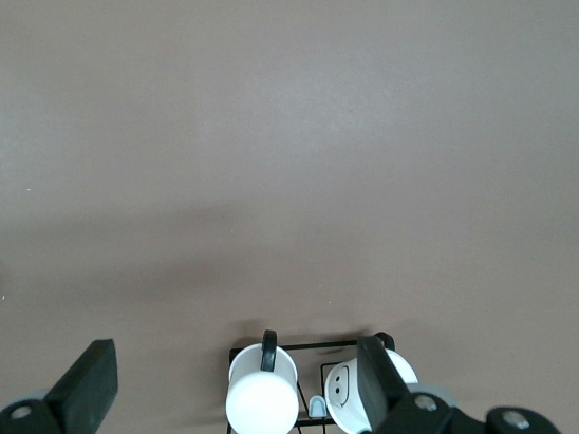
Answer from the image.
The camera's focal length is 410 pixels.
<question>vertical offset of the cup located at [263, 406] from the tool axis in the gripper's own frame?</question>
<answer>You'd move 22.2 centimeters down.</answer>
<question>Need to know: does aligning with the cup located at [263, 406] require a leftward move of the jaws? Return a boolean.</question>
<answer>false</answer>
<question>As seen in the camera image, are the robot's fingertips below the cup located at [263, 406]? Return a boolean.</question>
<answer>False.</answer>
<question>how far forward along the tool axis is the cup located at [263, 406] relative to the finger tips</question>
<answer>Estimated 28.9 centimeters.</answer>
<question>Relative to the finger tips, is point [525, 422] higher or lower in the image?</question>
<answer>In the image, point [525, 422] appears lower than the finger tips.</answer>
